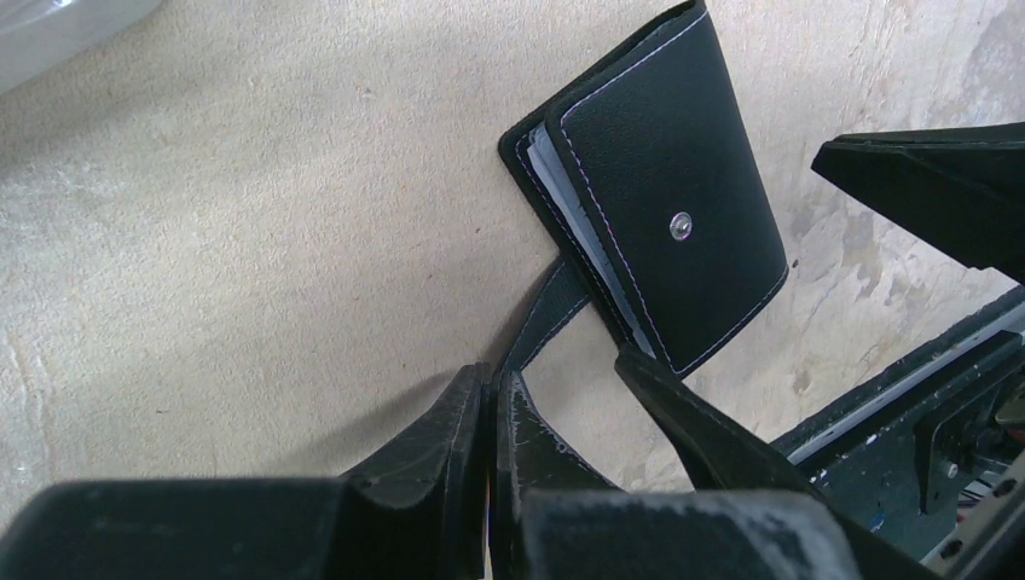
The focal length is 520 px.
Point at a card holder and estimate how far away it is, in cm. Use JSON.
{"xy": [627, 157], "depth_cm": 14.9}
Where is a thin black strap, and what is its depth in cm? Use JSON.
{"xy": [563, 296], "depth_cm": 17.3}
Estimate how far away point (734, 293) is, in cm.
18.2
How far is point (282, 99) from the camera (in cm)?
12.5
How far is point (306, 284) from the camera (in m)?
0.137
